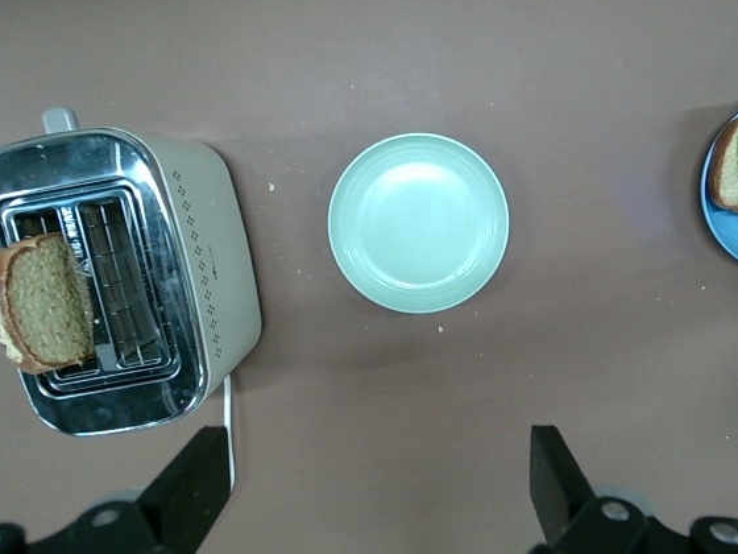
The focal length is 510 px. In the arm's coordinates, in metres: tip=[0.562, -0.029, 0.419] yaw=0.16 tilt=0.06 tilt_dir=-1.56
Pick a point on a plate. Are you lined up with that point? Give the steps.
Plate: at (417, 214)
Where the gripper would land: (408, 241)
Gap right in the picture ≈ 0.010 m
Gap up in the picture ≈ 0.032 m
Picture right, in the arm's axes = (cos(yaw), sin(yaw)) = (cos(0.16), sin(0.16)) = (0.987, 0.159)
Picture up, in the arm's axes = (-sin(yaw), cos(yaw)) = (-0.159, 0.987)
Move = gap right × picture right + gap up × picture up = 0.010 × (0.987, 0.159) + 0.032 × (-0.159, 0.987) = (0.005, 0.033) m
Target = tip + move = (0.562, -0.029) + (0.005, 0.033) = (0.567, 0.004) m
Distance to move = √(0.005² + 0.033²) = 0.033 m
Lined up (within 0.02 m)? 0.033 ≥ 0.02, so no
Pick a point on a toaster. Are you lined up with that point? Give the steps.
Toaster: at (144, 207)
Where the gripper would land: (408, 241)
Gap right in the picture ≈ -0.202 m
Gap up in the picture ≈ 0.058 m
Picture right, in the arm's axes = (cos(yaw), sin(yaw)) = (cos(0.16), sin(0.16)) = (0.987, 0.159)
Picture up, in the arm's axes = (-sin(yaw), cos(yaw)) = (-0.159, 0.987)
Move = gap right × picture right + gap up × picture up = -0.202 × (0.987, 0.159) + 0.058 × (-0.159, 0.987) = (-0.209, 0.025) m
Target = tip + move = (0.562, -0.029) + (-0.209, 0.025) = (0.353, -0.004) m
Distance to move = √((-0.209)² + 0.025²) = 0.210 m
Lined up (within 0.02 m)? 0.210 ≥ 0.02, so no
